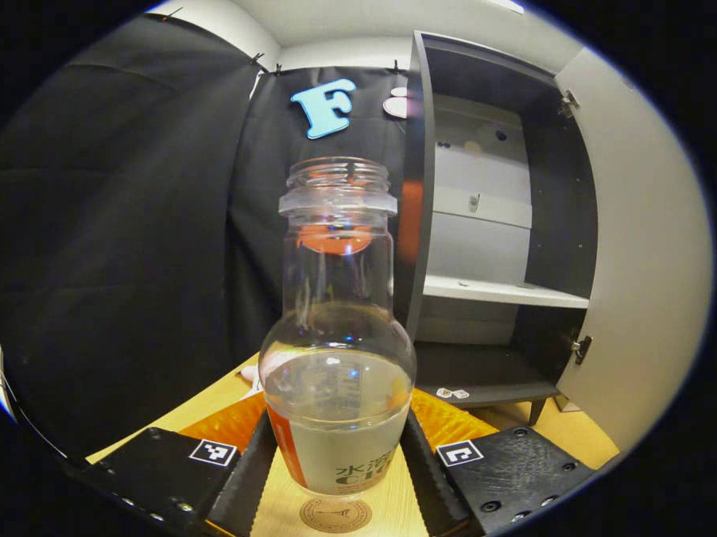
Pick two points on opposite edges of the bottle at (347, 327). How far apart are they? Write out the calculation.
True span: about 4.9 cm
Edges: (279, 319), (408, 335)
Span in pixels = sqrt((408 - 279)^2 + (335 - 319)^2) = 130 px
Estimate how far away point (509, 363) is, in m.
0.41
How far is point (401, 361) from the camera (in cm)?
8.8
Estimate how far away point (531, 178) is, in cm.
47.5
